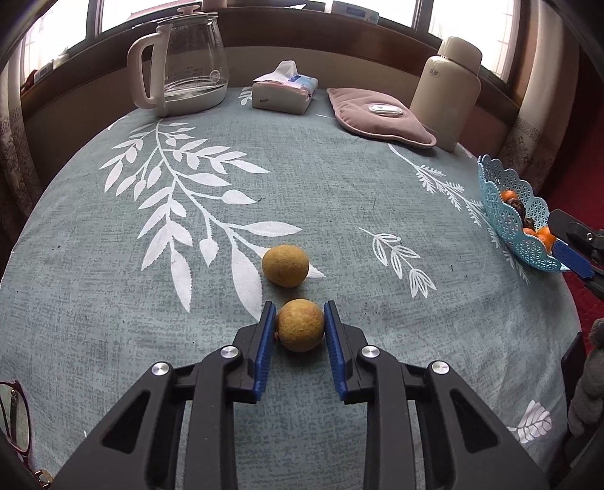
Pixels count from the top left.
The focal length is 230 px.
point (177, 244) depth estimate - 15 cm
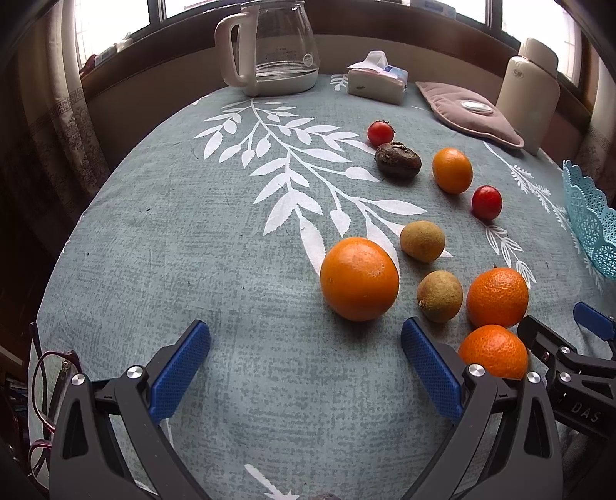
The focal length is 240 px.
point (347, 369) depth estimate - 10 cm
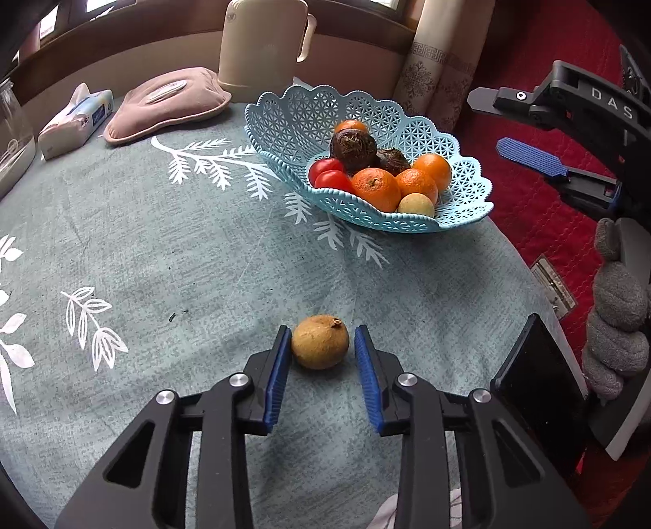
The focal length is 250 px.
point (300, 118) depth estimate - 22 cm
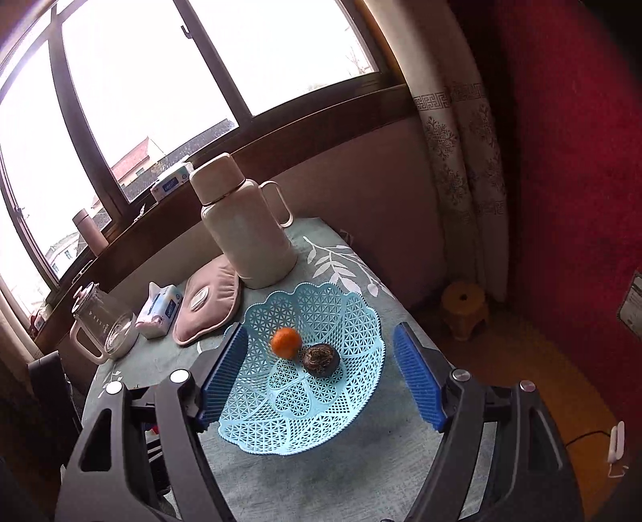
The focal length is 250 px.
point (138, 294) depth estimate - 65 cm
